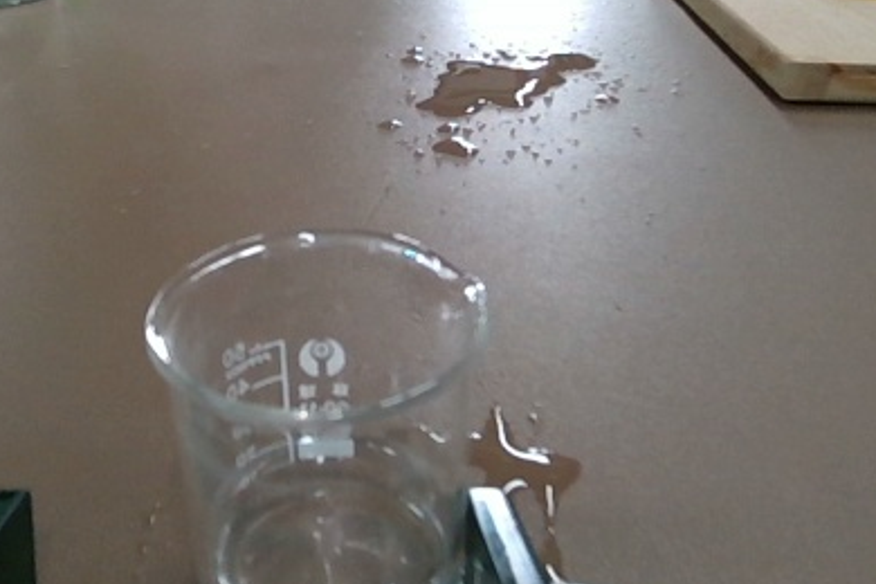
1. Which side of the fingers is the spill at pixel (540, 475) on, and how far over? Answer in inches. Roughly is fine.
right: 2 inches
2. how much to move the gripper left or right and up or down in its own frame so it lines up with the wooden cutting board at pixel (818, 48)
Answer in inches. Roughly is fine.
right: 9 inches, up: 4 inches
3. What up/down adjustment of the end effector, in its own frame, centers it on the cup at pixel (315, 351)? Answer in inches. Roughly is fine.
up: 1 inch
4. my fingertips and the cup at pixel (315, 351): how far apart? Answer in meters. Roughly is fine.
0.04 meters
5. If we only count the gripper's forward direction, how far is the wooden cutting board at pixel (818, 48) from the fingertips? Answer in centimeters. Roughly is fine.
21 centimeters
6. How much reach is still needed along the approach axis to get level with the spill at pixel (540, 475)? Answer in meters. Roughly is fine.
0.01 meters
